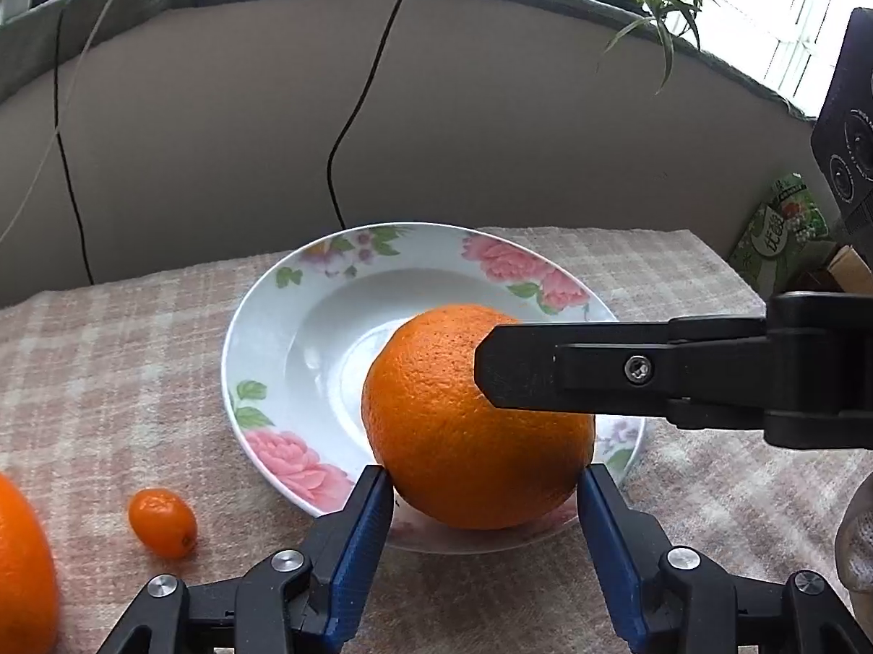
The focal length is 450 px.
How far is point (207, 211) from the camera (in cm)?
31.2
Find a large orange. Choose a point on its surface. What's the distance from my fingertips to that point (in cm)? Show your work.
Where the fingertips would meet: at (484, 476), depth: about 13.1 cm
Large orange: at (467, 461), depth: about 10.2 cm
Forward = object depth - fingertip depth = 10.2 - 13.1 = -2.9 cm
Right of the fingertips: about -0.4 cm
Down from the fingertips: about -1.1 cm
Straight-line distance = sqrt(forward^2 + right^2 + down^2) = sqrt((-2.9)^2 + (-0.4)^2 + (-1.1)^2) = 3.1 cm
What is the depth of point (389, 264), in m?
0.226
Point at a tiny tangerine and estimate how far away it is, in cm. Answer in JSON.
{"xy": [162, 520], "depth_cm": 11.5}
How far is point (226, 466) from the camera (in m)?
0.154
